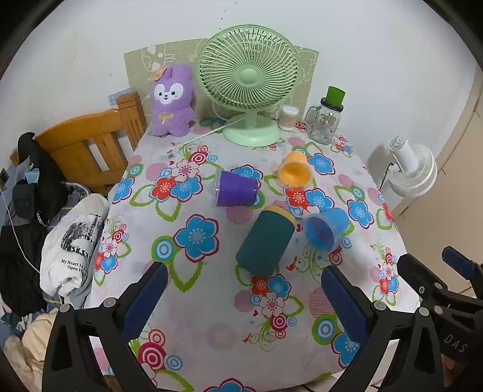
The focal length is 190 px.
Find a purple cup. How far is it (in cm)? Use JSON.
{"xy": [232, 188], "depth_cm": 33.0}
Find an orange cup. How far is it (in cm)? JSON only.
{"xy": [294, 173], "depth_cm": 41.4}
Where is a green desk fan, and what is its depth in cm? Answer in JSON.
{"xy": [249, 65], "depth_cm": 27.8}
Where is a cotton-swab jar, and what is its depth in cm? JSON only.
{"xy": [289, 113], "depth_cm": 50.8}
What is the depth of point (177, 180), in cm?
41.1
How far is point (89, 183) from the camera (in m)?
0.67
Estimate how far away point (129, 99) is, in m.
0.42
